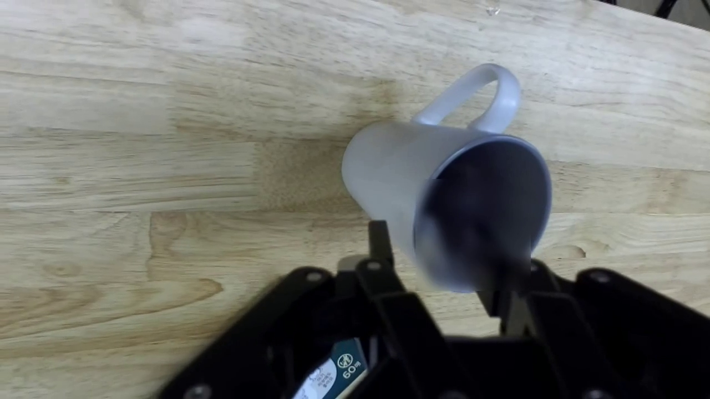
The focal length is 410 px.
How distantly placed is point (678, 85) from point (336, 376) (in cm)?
43.5

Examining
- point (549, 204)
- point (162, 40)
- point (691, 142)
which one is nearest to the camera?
point (549, 204)

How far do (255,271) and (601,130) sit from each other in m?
0.34

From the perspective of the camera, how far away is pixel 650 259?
484 millimetres

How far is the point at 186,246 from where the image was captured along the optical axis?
0.931ft

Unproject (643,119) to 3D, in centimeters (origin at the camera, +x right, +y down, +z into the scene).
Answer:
(28.7, -8.2, 40.8)

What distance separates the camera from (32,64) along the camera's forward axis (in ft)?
0.74

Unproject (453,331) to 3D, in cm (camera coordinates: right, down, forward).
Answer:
(9.5, 12.8, 40.3)

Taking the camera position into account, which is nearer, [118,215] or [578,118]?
[118,215]

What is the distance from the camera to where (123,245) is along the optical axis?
0.883 ft

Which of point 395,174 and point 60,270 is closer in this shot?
point 395,174

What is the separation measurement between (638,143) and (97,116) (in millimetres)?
475

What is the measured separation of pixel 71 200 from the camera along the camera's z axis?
9.87 inches

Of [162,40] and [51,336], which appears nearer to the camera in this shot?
[162,40]

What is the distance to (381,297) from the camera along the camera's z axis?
0.10 metres

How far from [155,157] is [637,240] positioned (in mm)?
498

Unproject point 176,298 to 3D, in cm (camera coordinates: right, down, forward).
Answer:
(-13.0, 7.0, 29.3)

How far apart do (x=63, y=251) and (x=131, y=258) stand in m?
0.04

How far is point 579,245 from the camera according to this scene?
0.43m

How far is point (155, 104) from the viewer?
9.89 inches

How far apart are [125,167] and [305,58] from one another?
0.14 meters

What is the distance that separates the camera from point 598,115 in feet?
1.26

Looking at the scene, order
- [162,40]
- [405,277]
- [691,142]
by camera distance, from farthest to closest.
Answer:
1. [691,142]
2. [405,277]
3. [162,40]
